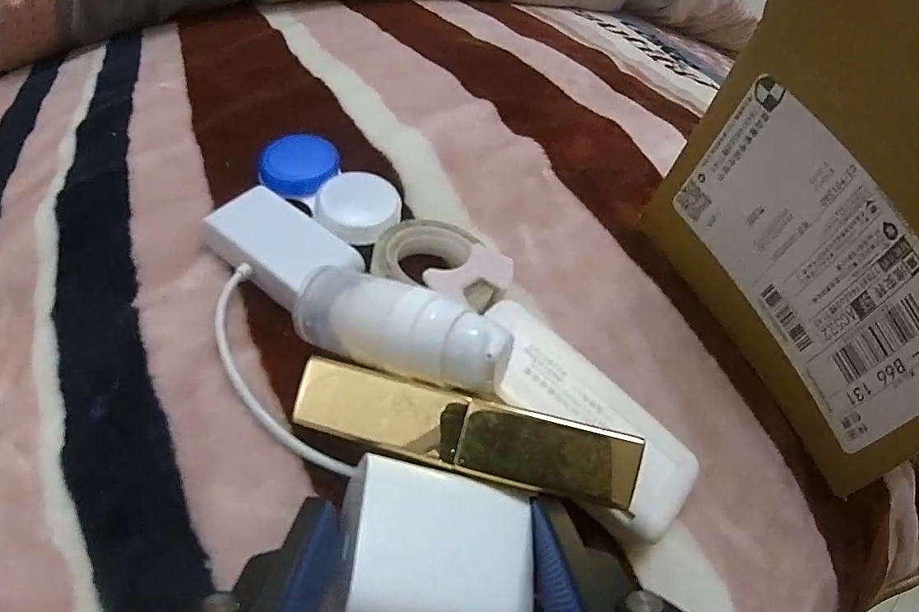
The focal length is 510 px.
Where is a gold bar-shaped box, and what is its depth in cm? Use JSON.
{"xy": [409, 420], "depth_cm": 12.5}
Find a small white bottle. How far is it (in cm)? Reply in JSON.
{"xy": [414, 331], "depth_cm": 12.6}
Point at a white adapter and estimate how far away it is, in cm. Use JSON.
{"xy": [258, 228], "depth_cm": 15.5}
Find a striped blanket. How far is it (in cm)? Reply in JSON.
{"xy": [16, 443], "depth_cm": 11.0}
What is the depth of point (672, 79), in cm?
41.7
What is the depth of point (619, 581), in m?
0.09
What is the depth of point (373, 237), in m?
0.17
